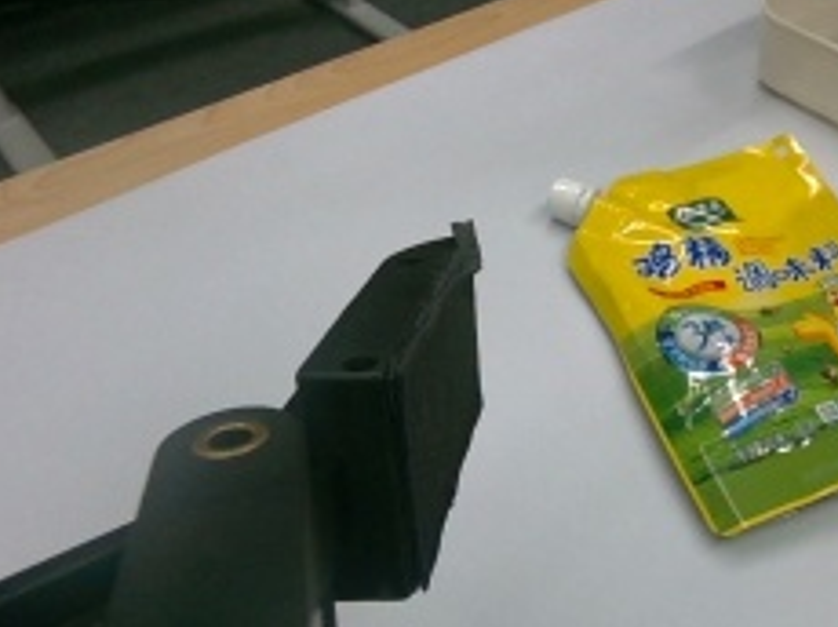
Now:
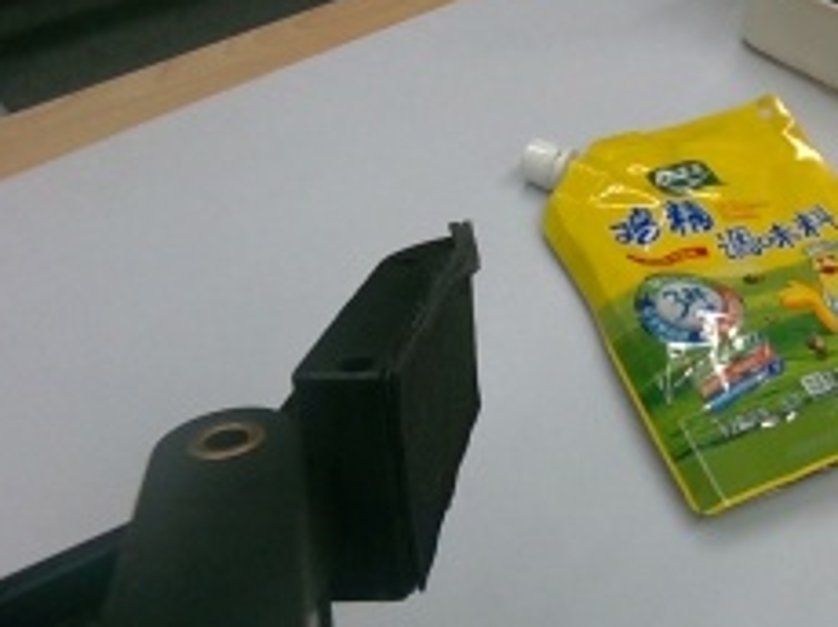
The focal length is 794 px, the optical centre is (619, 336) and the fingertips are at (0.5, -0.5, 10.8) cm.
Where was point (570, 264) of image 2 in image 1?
[594, 297]
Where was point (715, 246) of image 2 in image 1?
[733, 279]
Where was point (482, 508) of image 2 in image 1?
[506, 526]
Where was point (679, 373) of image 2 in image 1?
[698, 401]
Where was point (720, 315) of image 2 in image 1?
[738, 346]
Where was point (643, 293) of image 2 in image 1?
[663, 325]
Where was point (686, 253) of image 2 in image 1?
[705, 286]
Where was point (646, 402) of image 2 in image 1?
[667, 429]
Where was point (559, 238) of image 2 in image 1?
[583, 272]
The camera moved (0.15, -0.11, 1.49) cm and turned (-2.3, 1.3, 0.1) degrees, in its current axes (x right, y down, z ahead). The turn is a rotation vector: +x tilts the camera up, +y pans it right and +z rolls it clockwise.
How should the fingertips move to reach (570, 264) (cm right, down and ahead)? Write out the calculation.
In image 1: (594, 297)
Lens distortion: small
With the camera's turn undone = (594, 297) rotated by (2.3, -1.3, -0.1) degrees = (576, 265)
Parallax in x = 576 − 570 = 6 px, too small to triangulate
Depth by eye ≈ 33.4 cm
Right of the camera = (x − centre x) × depth / focal length = (570 − 619) × 33.4 / 794 = -2.1 cm
Down from the camera = (y − centre y) × depth / focal length = (264 − 336) × 33.4 / 794 = -3.0 cm
Offset = (right, down, depth) − fingertips = (-2.1, -3.0, 33.4) − (0.5, -0.5, 10.8) = (-2.6, -2.5, 22.6) cm
Between the fingers? no
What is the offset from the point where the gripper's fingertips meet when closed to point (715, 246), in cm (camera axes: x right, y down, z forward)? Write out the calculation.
In image 1: (733, 279)
Lens distortion: small
With the camera's turn undone = (733, 279) rotated by (2.3, -1.3, -0.1) degrees = (715, 247)
Parallax in y = 247 − 246 = 1 px, too small to triangulate
Depth by eye ≈ 34.5 cm
Right of the camera = (x − centre x) × depth / focal length = (715 − 619) × 34.5 / 794 = 4.2 cm
Down from the camera = (y − centre y) × depth / focal length = (246 − 336) × 34.5 / 794 = -3.9 cm
Offset = (right, down, depth) − fingertips = (4.2, -3.9, 34.5) − (0.5, -0.5, 10.8) = (3.7, -3.4, 23.7) cm
Between the fingers? no
